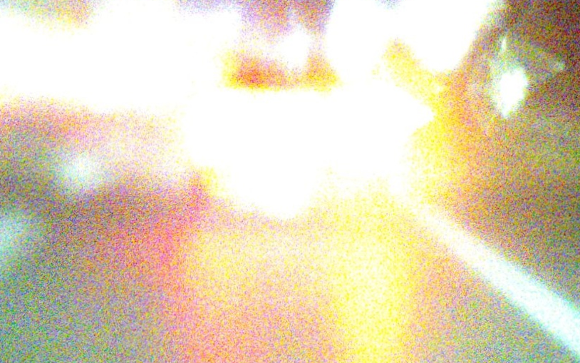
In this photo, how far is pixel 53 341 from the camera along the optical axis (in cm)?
1312

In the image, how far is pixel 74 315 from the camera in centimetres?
1414

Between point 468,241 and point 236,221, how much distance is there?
1.89m

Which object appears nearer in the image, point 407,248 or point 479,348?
point 479,348

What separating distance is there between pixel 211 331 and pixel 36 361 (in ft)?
4.82

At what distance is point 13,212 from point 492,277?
6255 mm

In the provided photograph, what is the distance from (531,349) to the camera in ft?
41.5

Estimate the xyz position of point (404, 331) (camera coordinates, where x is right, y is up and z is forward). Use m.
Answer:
(0.63, -0.82, 13.59)

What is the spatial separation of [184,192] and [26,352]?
23.5 ft

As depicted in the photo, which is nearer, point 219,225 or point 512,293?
point 512,293

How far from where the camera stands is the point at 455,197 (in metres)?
20.0

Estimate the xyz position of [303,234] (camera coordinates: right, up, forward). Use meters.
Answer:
(0.11, -0.43, 19.97)

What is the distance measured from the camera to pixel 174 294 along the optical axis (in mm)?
15081

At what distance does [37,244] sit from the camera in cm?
1963

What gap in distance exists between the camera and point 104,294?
15.8 m

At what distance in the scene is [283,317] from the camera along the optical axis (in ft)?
46.6

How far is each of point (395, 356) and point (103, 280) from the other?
3987 mm

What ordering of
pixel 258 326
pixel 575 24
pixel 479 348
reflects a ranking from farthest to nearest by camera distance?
pixel 575 24
pixel 258 326
pixel 479 348

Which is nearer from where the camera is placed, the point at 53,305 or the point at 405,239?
the point at 53,305

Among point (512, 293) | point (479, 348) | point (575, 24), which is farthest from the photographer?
point (575, 24)

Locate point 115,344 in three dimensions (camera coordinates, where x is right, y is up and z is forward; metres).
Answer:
(-0.93, -0.86, 13.06)

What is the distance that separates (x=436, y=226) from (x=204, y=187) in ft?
6.33

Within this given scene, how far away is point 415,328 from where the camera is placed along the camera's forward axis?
1363cm
